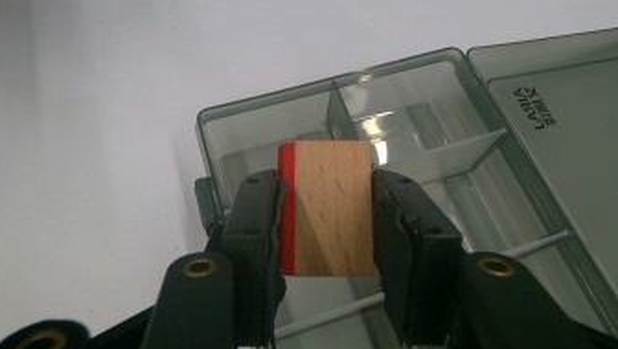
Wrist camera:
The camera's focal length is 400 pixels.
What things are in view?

Gripper, wooden block, clear compartment box, white surface

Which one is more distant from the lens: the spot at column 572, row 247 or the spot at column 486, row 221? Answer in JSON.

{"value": "spot at column 486, row 221"}

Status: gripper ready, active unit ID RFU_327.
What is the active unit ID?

The active unit ID is RFU_327.

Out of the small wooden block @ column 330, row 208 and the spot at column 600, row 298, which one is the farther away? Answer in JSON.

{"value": "spot at column 600, row 298"}

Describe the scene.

A black gripper holds a light wooden block with a red edge. Beneath it is an open, see-through grey plastic box split into compartments, with its lid folded back to the right. The box rests on a plain white surface.

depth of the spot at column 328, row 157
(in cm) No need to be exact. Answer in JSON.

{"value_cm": 9}

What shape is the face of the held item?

Its visible face is roughly rectangular.

